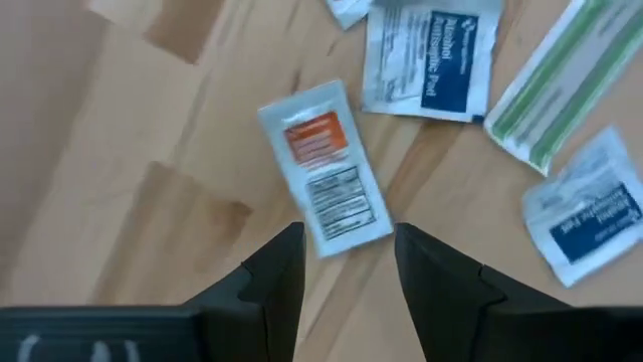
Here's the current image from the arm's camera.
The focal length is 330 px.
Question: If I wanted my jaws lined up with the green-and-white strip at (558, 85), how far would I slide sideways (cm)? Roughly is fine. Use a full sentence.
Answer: The lateral move that lines the hand up with the green-and-white strip at (558, 85) is 9 cm right.

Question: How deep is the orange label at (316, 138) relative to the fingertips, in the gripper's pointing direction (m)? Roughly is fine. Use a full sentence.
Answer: The fingertips would draw even with the orange label at (316, 138) after a forward move of 0.04 m.

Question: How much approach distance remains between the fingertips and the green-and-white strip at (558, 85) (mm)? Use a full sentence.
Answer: In the gripper's forward direction, the gap from the tips to the green-and-white strip at (558, 85) measures 45 mm.

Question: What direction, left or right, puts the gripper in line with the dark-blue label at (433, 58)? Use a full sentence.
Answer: Measured against the claw, the dark-blue label at (433, 58) lies right.

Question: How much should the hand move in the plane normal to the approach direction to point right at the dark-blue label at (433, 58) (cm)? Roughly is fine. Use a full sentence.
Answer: To center the dark-blue label at (433, 58) on the tool axis, the gripper moves 3 cm right and 6 cm up.

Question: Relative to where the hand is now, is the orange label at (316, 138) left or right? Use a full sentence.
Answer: The orange label at (316, 138) is positioned to the gripper's left.

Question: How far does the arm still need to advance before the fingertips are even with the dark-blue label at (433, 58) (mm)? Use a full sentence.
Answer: The axial distance from the jaws to the dark-blue label at (433, 58) is 43 mm.

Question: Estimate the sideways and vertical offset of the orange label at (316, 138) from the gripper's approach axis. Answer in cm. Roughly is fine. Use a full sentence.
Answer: In the tool frame, pointing the fingers straight at the orange label at (316, 138) calls for a shift of 1 cm left and 3 cm up.

